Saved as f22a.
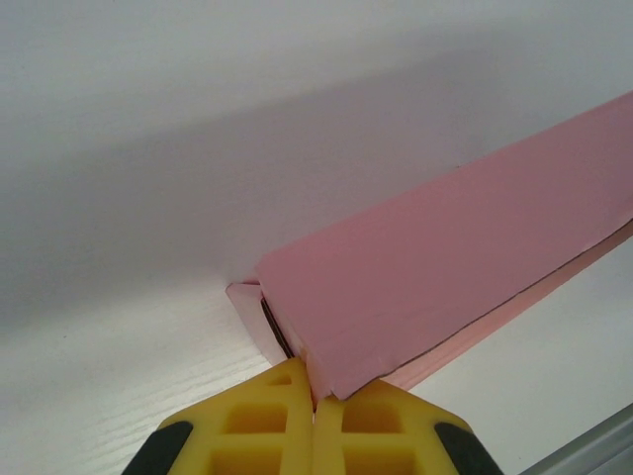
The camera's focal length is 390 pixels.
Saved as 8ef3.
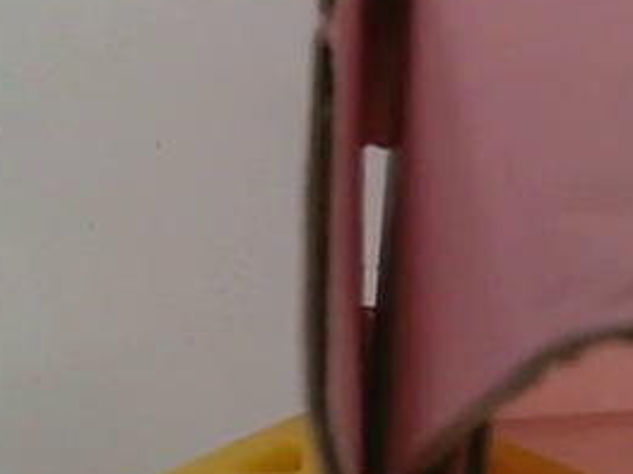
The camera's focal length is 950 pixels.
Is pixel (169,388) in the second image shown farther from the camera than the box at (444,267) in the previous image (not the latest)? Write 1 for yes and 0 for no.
1
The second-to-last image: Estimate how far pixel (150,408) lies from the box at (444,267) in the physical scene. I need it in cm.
roughly 14.4 cm
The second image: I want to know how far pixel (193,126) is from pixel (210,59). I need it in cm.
roughly 2.1 cm
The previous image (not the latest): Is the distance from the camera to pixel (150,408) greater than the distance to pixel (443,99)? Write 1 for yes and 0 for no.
0
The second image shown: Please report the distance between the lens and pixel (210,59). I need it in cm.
roughly 26.5 cm
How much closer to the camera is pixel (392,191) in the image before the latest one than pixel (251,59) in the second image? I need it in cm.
6.5 cm
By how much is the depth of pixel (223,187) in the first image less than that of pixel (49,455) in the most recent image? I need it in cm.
5.1 cm
